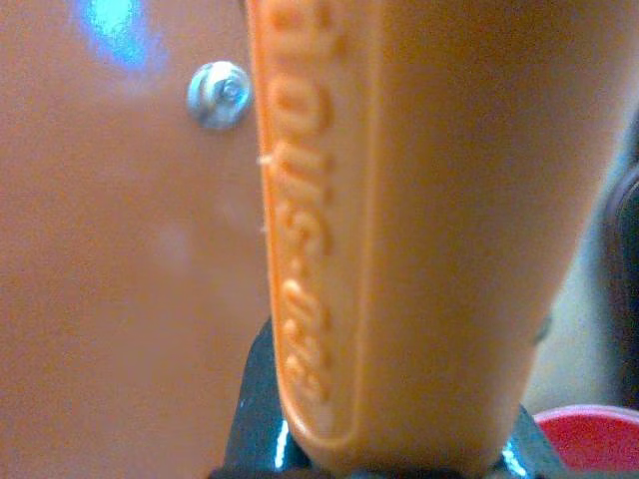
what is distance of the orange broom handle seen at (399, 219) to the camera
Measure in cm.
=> About 4.7 cm.
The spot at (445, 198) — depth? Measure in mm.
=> Close to 46 mm.
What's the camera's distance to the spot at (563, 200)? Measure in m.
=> That's 0.048 m.
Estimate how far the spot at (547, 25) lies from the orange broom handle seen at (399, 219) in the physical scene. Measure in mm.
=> approx 24 mm
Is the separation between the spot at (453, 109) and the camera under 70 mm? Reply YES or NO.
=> YES
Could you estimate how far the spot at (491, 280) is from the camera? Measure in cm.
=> Roughly 5.1 cm.
